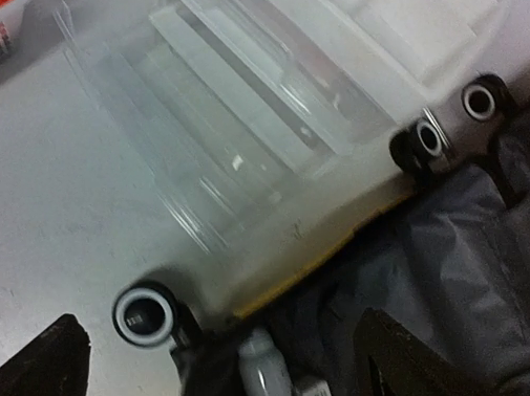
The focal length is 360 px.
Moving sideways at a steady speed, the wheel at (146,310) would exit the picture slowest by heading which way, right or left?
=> right
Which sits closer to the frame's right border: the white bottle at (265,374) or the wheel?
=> the white bottle
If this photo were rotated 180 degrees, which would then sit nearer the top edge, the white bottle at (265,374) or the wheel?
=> the white bottle
